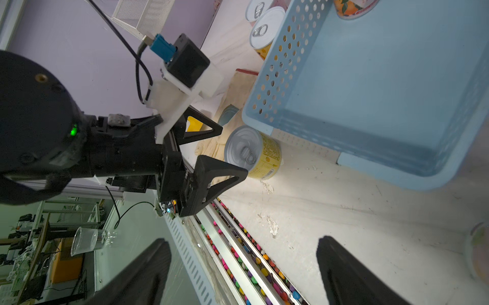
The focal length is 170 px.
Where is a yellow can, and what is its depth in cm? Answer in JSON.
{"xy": [252, 150], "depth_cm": 25.5}
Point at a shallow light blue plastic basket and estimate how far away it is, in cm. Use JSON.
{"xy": [372, 87], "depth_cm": 22.6}
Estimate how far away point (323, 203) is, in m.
0.23
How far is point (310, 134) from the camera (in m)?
0.26
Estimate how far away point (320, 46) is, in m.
0.29
